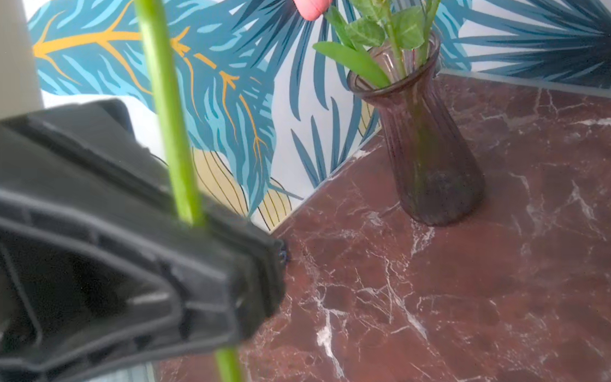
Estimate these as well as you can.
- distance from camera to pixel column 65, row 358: 78mm
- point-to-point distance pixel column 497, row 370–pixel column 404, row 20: 316mm
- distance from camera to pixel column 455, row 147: 457mm
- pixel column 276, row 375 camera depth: 473mm
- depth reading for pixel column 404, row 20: 336mm
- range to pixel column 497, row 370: 377mm
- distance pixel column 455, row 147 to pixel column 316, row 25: 324mm
